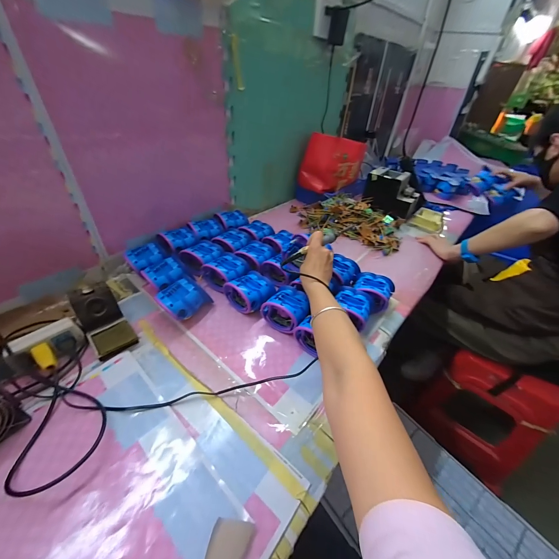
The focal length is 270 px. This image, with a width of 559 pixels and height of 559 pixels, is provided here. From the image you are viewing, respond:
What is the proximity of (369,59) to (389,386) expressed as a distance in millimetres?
1376

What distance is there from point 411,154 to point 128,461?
6.677ft

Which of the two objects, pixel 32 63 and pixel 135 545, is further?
pixel 32 63

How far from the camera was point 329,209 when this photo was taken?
0.898 m

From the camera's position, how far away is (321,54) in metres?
0.861

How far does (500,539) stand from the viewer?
673mm

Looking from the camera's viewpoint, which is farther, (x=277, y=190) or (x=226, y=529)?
(x=277, y=190)

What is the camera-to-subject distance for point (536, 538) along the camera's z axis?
0.674 m

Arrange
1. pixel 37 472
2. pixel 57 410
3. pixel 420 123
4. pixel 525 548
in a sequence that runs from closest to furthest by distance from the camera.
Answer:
pixel 37 472 → pixel 57 410 → pixel 525 548 → pixel 420 123

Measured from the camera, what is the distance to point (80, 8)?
42.9 centimetres

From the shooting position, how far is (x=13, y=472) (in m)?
0.348

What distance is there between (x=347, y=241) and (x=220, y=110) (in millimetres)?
516

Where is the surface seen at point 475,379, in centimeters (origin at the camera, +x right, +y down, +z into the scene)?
(63.9, 32.8, 86.6)

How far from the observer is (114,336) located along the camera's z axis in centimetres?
50.8

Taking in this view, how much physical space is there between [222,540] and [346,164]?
40.57 inches

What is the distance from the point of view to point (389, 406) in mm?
268

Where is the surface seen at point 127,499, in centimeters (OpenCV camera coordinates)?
(-19.4, 28.1, 33.9)

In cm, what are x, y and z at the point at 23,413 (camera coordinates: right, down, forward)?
(-37.8, 19.8, 39.1)

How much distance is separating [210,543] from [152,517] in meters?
0.082

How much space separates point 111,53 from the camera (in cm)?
48.5

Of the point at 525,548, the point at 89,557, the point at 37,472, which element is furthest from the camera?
the point at 525,548

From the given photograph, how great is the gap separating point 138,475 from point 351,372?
0.322 meters

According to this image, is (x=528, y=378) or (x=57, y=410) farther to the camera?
(x=528, y=378)
